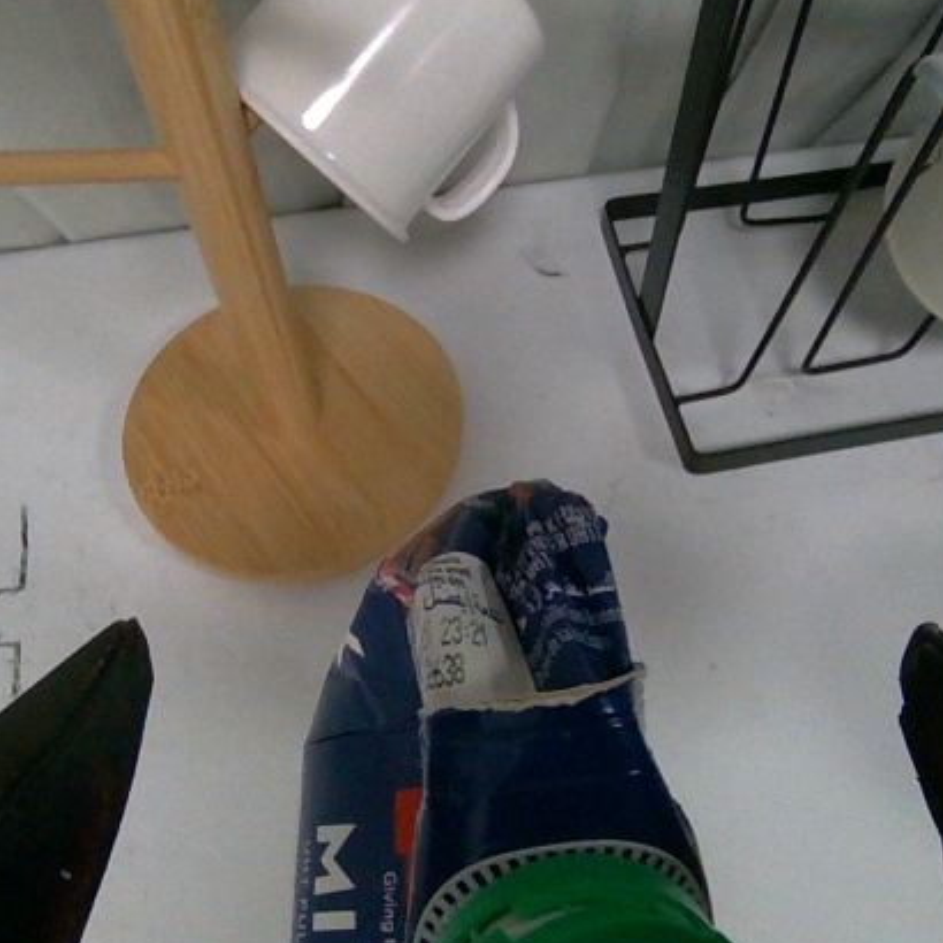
Prompt: Determine the vertical component, in the gripper camera image, of the green cap located at [573, 932]'s offset from the gripper's pointing line. Use centimeters.
Response: Down by 0.2 centimeters.

Prompt: can u tell if the wooden mug tree located at [288, 433] is left or right of gripper
A) right
B) left
Response: B

Prompt: What left-right shift would put the TCP in line with the green cap located at [573, 932]? Use centimeters.
Response: Right by 0.3 centimeters.

Prompt: What advance is still needed to bring the fingertips level with the wooden mug tree located at [288, 433]?
A) 4.9 centimeters
B) 42.1 centimeters
C) 10.0 centimeters
D) 20.5 centimeters
Response: D

